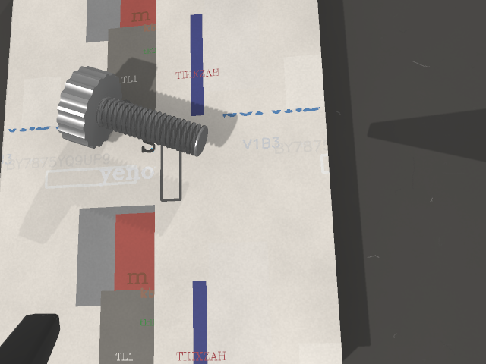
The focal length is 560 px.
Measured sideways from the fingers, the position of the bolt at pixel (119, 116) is 4.5 centimetres to the left.
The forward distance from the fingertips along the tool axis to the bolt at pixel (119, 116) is 11.6 centimetres.
